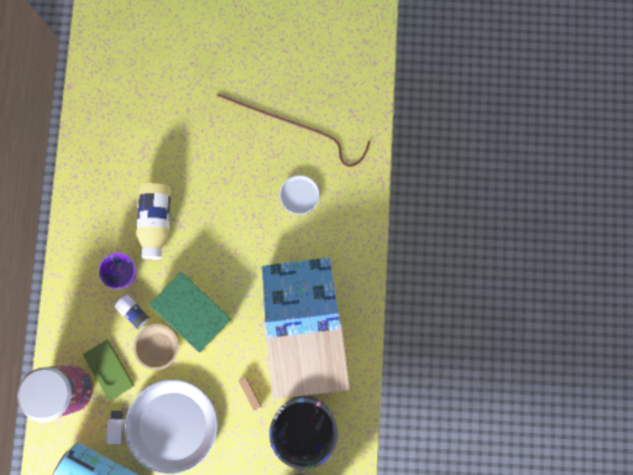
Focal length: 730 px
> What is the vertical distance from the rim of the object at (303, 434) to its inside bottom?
3.1 inches
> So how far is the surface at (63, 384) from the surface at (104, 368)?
4.3 inches
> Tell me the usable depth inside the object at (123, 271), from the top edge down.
1.6 inches
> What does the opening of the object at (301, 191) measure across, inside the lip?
2.3 inches
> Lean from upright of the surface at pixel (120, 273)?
89°
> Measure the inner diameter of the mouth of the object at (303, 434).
3.5 inches
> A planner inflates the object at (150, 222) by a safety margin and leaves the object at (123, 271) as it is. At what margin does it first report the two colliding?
0.6 inches
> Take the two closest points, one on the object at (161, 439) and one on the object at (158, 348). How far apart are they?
0.7 inches
